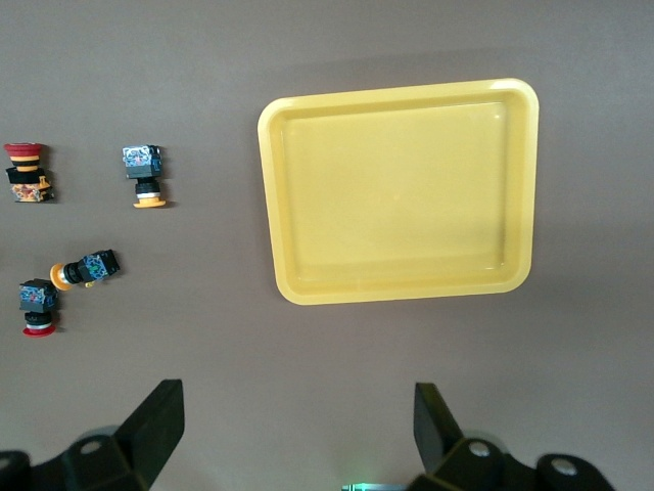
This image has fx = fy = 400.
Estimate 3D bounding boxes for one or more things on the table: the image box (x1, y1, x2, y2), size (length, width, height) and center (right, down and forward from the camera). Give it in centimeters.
1. blue black toy figure: [123, 145, 166, 209], [7.5, 3.9, 2.8], [-23.4, -8.9, 51.1] cm
2. yellow plastic tray: [259, 79, 539, 305], [32.7, 26.0, 3.0], [8.9, -6.0, 50.1] cm
3. blue black toy figure: [50, 250, 120, 291], [9.1, 3.8, 3.4], [-33.6, 3.5, 54.6] cm
4. blue black toy figure: [19, 278, 57, 338], [8.1, 3.6, 3.2], [-40.8, 8.9, 56.5] cm

